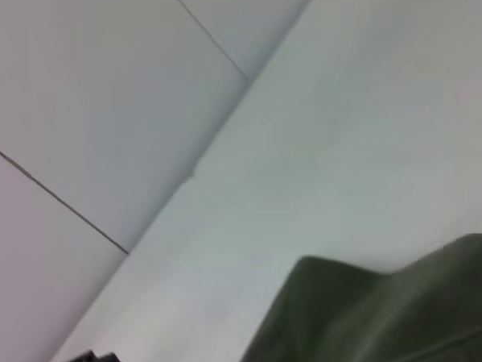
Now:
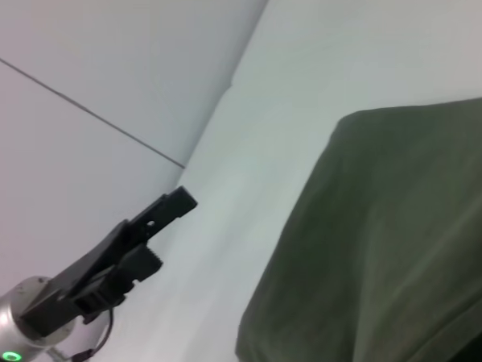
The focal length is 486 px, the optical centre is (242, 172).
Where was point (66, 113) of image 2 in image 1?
[7, 178]
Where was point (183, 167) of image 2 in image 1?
[128, 253]
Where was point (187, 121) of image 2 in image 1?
[140, 203]
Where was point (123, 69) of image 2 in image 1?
[81, 140]
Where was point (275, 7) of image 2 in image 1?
[250, 105]
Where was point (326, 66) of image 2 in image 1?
[298, 187]
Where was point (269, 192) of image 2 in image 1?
[220, 317]
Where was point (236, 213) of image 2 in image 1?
[178, 330]
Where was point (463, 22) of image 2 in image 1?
[450, 188]
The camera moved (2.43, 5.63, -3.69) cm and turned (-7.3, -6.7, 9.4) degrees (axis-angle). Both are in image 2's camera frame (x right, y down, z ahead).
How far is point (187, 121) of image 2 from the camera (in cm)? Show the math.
Same point in image 1: (140, 203)
Lens distortion: small
Corrected for the turn = (140, 203) rotated by (7.3, 6.7, -9.4) degrees = (199, 153)
Disparity in y = 153 − 121 = 32 px
Pixels from centre = 153 − 172 = -19 px
Depth = (focal length × move down − pixels from centre × move ahead) / disparity = (486 × 5.63 − (-19) × (-3.69)) / 32 = (2736.18 − 70.11) / 32 = 2666.07 / 32 = 83.3 cm
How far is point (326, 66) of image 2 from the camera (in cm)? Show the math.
Same point in image 1: (298, 187)
Lens distortion: small
Corrected for the turn = (298, 187) rotated by (7.3, 6.7, -9.4) degrees = (354, 110)
Disparity in y = 110 − 66 = 44 px
Pixels from centre = 110 − 172 = -62 px
Depth = (focal length × move down − pixels from centre × move ahead) / disparity = (486 × 5.63 − (-62) × (-3.69)) / 44 = (2736.18 − 228.78) / 44 = 2507.4 / 44 = 57.0 cm
